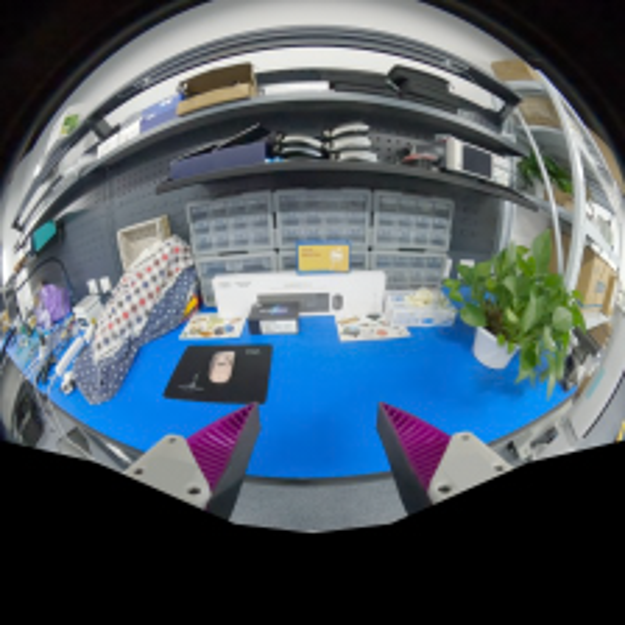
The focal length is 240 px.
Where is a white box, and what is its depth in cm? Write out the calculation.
Location: (355, 291)
Edges: (216, 295), (383, 291)
Apparent size = √((383 - 216)² + (295 - 291)²) = 167 px
Real size ≈ 53.2 cm
Distance = focal length × real size / apparent size = 240 × 53.2 / 167 = 76.5 cm
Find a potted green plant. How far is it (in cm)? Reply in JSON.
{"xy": [511, 302], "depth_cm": 41.3}
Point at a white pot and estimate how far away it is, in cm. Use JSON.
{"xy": [486, 350], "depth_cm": 51.0}
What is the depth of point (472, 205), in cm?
77.9
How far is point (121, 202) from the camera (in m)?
0.76
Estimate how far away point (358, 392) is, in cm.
50.5
